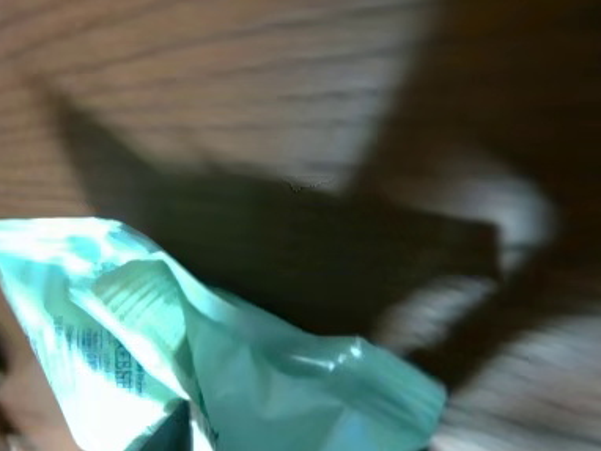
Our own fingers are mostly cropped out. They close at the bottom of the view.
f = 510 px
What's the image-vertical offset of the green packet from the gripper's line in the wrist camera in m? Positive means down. -0.016
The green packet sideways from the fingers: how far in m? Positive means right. 0.007
